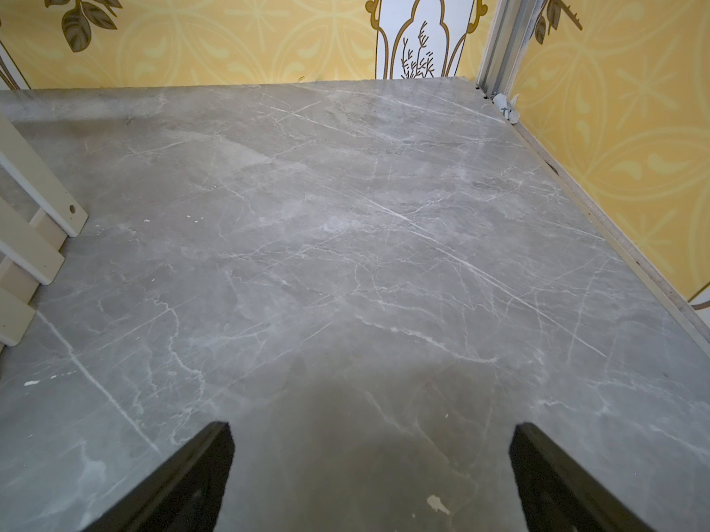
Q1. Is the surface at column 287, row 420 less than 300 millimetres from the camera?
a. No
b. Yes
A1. b

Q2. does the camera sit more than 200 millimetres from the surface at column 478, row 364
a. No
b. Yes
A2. a

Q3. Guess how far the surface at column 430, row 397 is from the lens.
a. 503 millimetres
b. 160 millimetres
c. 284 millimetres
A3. b

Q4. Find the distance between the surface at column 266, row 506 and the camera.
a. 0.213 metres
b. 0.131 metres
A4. b

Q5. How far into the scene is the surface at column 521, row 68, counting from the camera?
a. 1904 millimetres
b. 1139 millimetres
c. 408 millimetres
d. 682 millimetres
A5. c

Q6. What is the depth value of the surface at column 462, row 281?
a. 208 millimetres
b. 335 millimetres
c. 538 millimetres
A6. a

